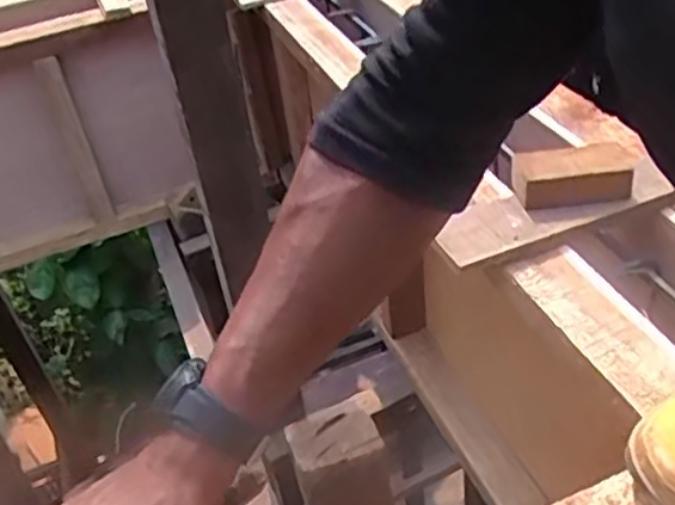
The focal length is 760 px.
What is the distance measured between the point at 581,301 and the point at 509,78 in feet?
1.000

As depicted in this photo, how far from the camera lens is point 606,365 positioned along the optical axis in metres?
0.580

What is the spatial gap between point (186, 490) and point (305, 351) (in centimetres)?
8.8

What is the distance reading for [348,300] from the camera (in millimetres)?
403

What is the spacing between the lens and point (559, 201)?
2.312 ft

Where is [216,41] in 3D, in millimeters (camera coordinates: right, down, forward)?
(-120, -210, 762)

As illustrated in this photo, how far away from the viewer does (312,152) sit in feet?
1.303

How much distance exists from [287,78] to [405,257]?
0.994 m

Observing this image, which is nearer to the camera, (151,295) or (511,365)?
(511,365)

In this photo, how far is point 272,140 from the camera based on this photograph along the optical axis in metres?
1.468

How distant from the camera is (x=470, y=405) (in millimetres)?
963

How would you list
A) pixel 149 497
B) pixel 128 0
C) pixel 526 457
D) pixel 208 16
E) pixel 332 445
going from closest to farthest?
pixel 149 497, pixel 332 445, pixel 208 16, pixel 526 457, pixel 128 0

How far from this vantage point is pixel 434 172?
0.401 meters

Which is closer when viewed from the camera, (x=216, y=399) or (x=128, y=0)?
(x=216, y=399)

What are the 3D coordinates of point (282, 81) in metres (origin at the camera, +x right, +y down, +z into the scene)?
(-0.097, -0.301, 1.350)

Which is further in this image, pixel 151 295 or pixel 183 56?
pixel 151 295

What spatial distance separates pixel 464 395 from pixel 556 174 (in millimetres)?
363

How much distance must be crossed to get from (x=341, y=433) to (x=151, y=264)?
1.966 metres

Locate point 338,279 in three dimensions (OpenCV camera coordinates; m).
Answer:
(0.001, 0.014, 0.393)

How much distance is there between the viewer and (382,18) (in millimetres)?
1218

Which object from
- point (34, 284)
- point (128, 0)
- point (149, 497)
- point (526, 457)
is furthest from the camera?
point (34, 284)

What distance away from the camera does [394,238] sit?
405 mm

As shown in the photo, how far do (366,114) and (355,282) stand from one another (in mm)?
87
